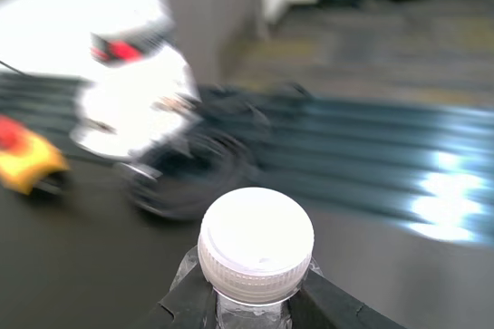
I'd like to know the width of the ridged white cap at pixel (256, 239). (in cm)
about 2.7 cm
